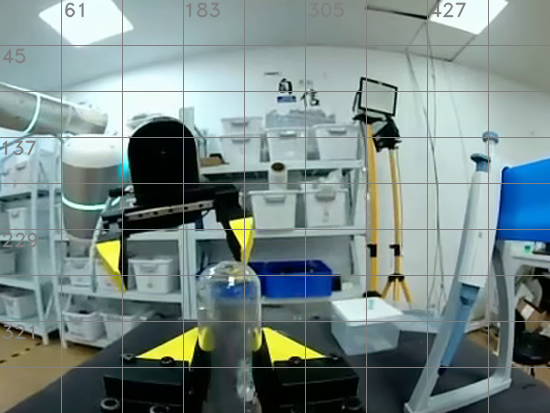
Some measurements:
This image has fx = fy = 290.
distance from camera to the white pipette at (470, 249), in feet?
0.7 ft
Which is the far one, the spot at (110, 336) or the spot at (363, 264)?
The spot at (363, 264)
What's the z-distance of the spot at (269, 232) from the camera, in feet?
5.8 ft
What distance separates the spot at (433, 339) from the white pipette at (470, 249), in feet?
1.1 ft
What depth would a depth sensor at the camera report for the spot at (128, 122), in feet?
6.1 ft
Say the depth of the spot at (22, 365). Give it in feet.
4.1 ft
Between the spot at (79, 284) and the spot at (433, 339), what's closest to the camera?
The spot at (433, 339)
